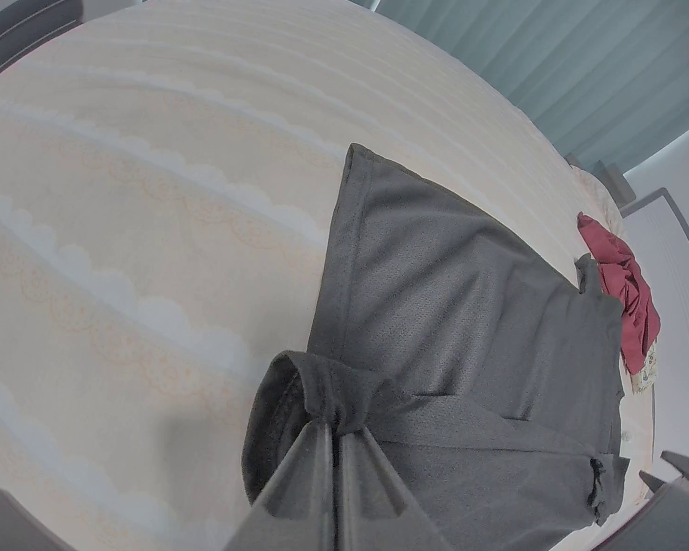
**Question:** So how far away from us is the point at (548, 290) in this picture? Roughly is fine.
**Answer:** 219 mm

**Question:** Tell me how far it is between the point at (548, 290) and the point at (114, 273). Roughly is fine.
**Answer:** 352 mm

**Question:** Q: distance between the point at (227, 239) and the point at (219, 453)? Roughly is fine.
**Answer:** 96 mm

**Question:** Estimate the distance that separates the point at (268, 215) and the point at (294, 347). Roughly is fine.
**Answer:** 71 mm

